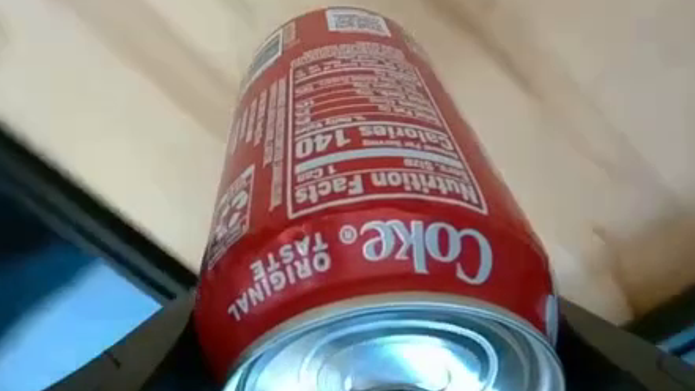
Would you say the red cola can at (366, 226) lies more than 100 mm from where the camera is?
No.

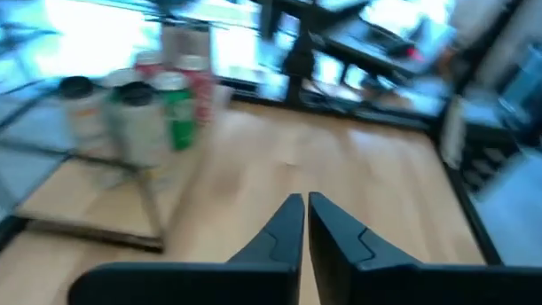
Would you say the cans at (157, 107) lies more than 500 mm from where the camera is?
No.

